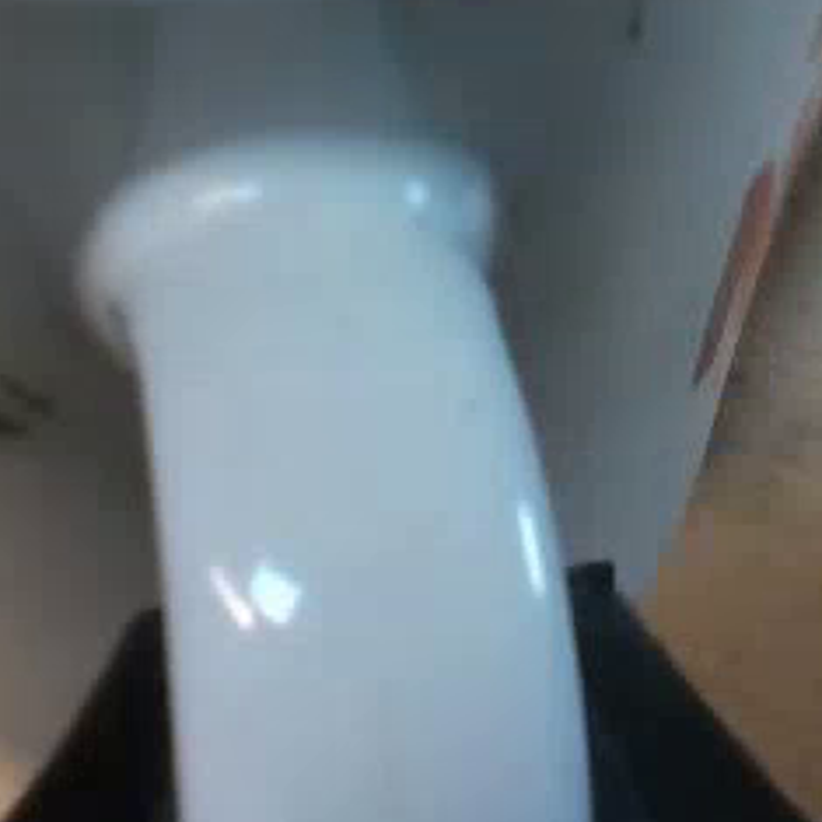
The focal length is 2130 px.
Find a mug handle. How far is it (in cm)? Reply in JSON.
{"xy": [372, 666], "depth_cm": 8.3}
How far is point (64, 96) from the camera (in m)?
0.095
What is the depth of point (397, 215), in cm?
9.8
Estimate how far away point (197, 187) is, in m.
0.098
